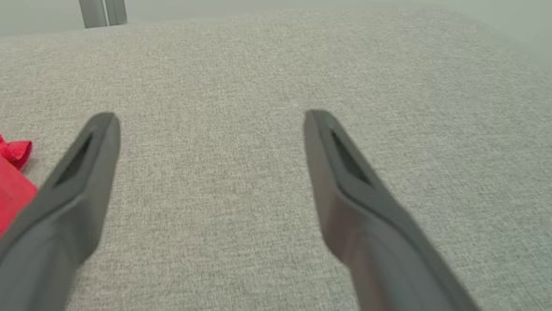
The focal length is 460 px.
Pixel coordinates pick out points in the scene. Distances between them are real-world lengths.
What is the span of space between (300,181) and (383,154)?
0.059 m

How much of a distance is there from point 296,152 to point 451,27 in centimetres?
26.7

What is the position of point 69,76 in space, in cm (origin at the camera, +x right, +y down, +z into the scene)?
(-16.4, -6.1, 34.0)

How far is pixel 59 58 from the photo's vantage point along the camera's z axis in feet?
1.214

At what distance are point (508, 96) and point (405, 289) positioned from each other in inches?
13.14

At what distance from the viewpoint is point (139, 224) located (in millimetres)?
236

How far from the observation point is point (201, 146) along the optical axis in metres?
0.286

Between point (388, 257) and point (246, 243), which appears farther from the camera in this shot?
point (246, 243)

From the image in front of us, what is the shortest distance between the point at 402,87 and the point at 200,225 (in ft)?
0.650

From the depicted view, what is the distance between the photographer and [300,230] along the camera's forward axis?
0.245 metres

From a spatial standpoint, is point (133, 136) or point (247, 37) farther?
point (247, 37)

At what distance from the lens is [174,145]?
0.931 feet

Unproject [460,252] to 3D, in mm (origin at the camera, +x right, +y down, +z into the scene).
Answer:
(87, 45, 246)

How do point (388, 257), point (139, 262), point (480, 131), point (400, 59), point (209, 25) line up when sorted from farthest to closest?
point (209, 25), point (400, 59), point (480, 131), point (139, 262), point (388, 257)

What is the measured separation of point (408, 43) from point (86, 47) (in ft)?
0.961

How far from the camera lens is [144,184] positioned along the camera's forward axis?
0.257m

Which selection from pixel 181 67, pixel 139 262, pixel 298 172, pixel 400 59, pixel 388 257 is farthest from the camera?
pixel 400 59

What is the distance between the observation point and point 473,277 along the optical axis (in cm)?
23.7

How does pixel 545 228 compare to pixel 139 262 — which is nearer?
pixel 139 262

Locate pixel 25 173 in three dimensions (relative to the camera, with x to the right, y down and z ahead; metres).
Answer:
(-0.147, 0.012, 0.254)

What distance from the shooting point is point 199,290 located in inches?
8.50

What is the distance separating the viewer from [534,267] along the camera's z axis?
24.4 cm

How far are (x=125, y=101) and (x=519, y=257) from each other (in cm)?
24.8
